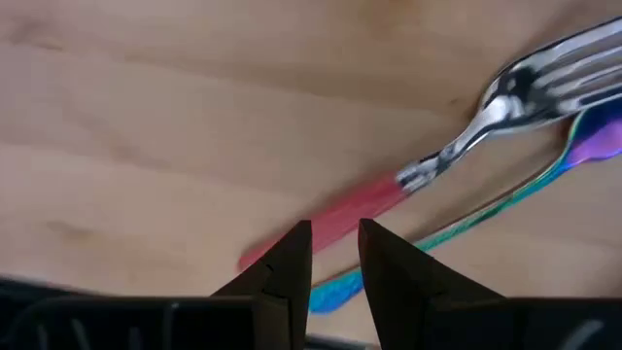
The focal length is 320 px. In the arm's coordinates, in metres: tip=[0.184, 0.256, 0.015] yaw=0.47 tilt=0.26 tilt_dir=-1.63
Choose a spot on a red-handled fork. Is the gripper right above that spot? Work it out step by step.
Red-handled fork: pixel (408, 180)
Where the gripper would land: (342, 186)
Error right in the picture ≈ 0.026 m
Error up in the picture ≈ 0.005 m
Picture right, in the arm's axes = (cos(yaw), sin(yaw)) = (cos(0.47), sin(0.47)) = (0.892, 0.453)
Picture up, in the arm's axes = (-sin(yaw), cos(yaw)) = (-0.453, 0.892)
Move = error right × picture right + error up × picture up = 0.026 × (0.892, 0.453) + 0.005 × (-0.453, 0.892) = (0.021, 0.016) m
New position = tip + move = (0.184, 0.256) + (0.021, 0.016) = (0.205, 0.272) m
Distance to move = √(0.021² + 0.016²) = 0.026 m
Lined up (within 0.02 m)? 0.026 ≥ 0.02, so no
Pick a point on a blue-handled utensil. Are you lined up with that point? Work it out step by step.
Blue-handled utensil: pixel (487, 210)
Where the gripper would land: (342, 186)
Error right in the picture ≈ 0.059 m
Error up in the picture ≈ -0.007 m
Picture right, in the arm's axes = (cos(yaw), sin(yaw)) = (cos(0.47), sin(0.47)) = (0.892, 0.453)
Picture up, in the arm's axes = (-sin(yaw), cos(yaw)) = (-0.453, 0.892)
Move = error right × picture right + error up × picture up = 0.059 × (0.892, 0.453) + (-0.007) × (-0.453, 0.892) = (0.056, 0.020) m
New position = tip + move = (0.184, 0.256) + (0.056, 0.020) = (0.240, 0.276) m
Distance to move = √(0.056² + 0.020²) = 0.059 m
Lined up (within 0.02 m)? 0.059 ≥ 0.02, so no
